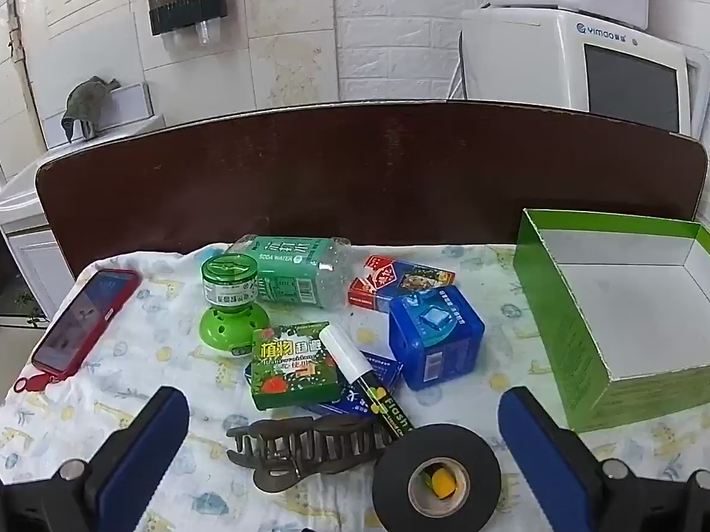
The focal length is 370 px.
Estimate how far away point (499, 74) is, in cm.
47.6
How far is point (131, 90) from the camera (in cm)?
71.3
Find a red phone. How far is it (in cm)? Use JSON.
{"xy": [61, 351], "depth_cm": 31.1}
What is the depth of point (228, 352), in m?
0.283
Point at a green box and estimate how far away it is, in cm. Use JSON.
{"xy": [294, 370], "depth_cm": 25.1}
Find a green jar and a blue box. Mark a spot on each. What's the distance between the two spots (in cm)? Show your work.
Green jar: at (230, 277), depth ≈ 26.9 cm
Blue box: at (436, 329), depth ≈ 24.7 cm
Difference across the image ≈ 15.2 cm
Depth difference = 26.9 − 24.7 = 2.2 cm
Total distance = √(difference across the image² + depth difference²) = √(15.2² + 2.2²) = 15.4 cm
